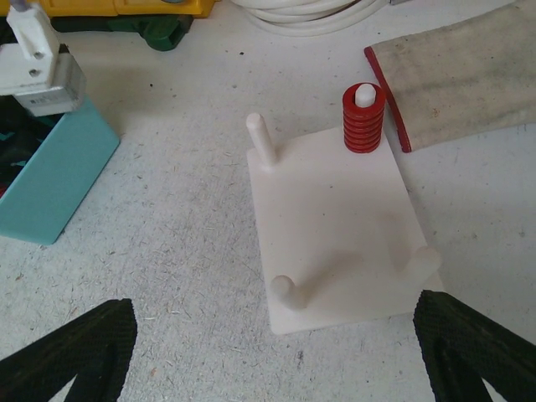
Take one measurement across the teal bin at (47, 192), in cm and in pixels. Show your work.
Actual size ≈ 13.1 cm
Opposite edges: (13, 237), (103, 119)
Size in the image = sqrt((103 - 13)^2 + (237 - 119)^2) = 148 px
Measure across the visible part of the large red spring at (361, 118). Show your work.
Actual size ≈ 2.7 cm
Opposite edges: (343, 118), (382, 118)
Size in the image = 382 - 343 = 39 px
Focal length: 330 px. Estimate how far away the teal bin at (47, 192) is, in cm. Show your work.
Distance from the camera = focal length * actual size / size in the image = 330 * 13.1 / 148 = 29.2 cm
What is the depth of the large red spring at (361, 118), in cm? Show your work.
Distance from the camera = focal length * actual size / size in the image = 330 * 2.7 / 39 = 22.8 cm
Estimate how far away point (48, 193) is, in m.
0.289
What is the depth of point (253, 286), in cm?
25.7
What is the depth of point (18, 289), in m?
0.299
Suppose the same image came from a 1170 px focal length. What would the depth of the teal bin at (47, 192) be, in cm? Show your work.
Distance from the camera = focal length * actual size / size in the image = 1170 * 13.1 / 148 = 103.6 cm
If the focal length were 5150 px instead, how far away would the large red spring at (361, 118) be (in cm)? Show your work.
Distance from the camera = focal length * actual size / size in the image = 5150 * 2.7 / 39 = 356.5 cm
